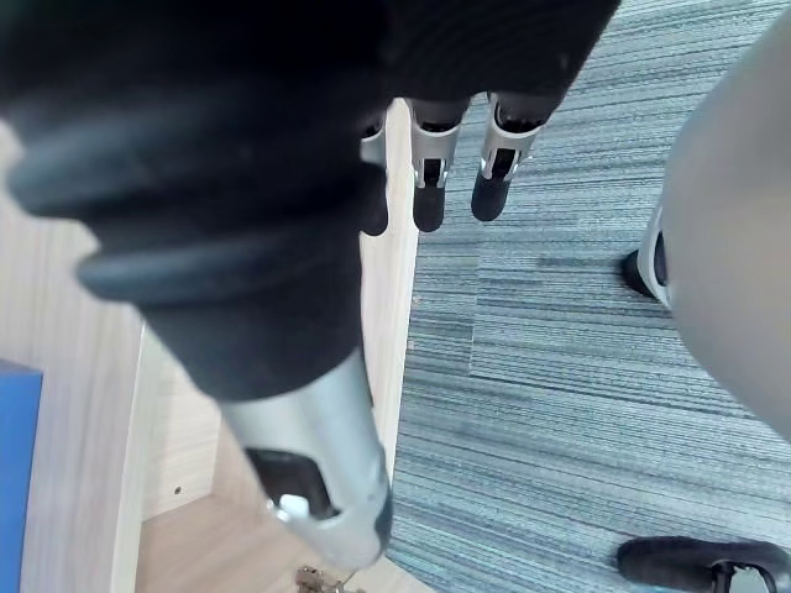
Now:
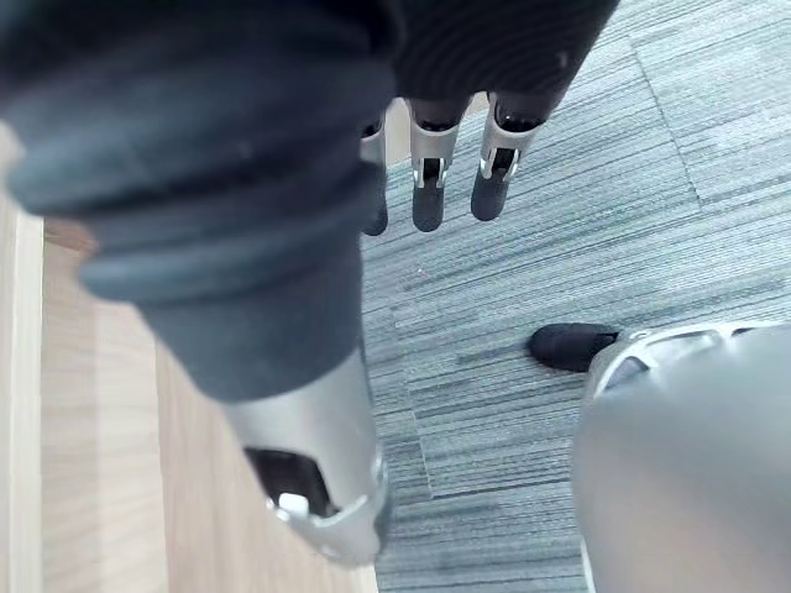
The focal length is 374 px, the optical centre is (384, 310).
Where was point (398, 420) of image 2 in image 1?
[459, 301]
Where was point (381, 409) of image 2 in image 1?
[447, 287]
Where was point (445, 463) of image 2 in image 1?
[491, 350]
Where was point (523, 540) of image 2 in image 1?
[543, 433]
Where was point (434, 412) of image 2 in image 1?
[496, 303]
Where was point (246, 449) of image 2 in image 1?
on the gripper
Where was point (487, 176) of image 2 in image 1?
on the gripper
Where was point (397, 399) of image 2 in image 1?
[464, 282]
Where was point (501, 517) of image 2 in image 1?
[528, 408]
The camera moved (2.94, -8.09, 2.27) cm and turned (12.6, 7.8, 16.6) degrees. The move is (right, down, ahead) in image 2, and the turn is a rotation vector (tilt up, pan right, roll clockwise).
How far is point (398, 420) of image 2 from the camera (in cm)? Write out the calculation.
Match in image 1: (459, 301)
Lens distortion: small
Corrected for the turn = (459, 301) rotated by (-12.6, -7.8, -16.6) degrees = (415, 369)
Shift in y = 369 - 420 = -51 px
Pixels from centre = 369 - 310 = 59 px
Depth = (focal length * move down - pixels from centre * move ahead) / shift = (374 * (-8.09) - 59 * 2.27) / (-51) = (-3025.66 - 133.93) / (-51) = -3159.59 / (-51) = 62.0 cm
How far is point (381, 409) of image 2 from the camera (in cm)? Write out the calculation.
Match in image 1: (447, 287)
Lens distortion: small
Corrected for the turn = (447, 287) rotated by (-12.6, -7.8, -16.6) degrees = (399, 359)
Shift in y = 359 - 409 = -50 px
Pixels from centre = 359 - 310 = 49 px
Depth = (focal length * move down - pixels from centre * move ahead) / shift = (374 * (-8.09) - 49 * 2.27) / (-50) = (-3025.66 - 111.23) / (-50) = -3136.89 / (-50) = 62.7 cm
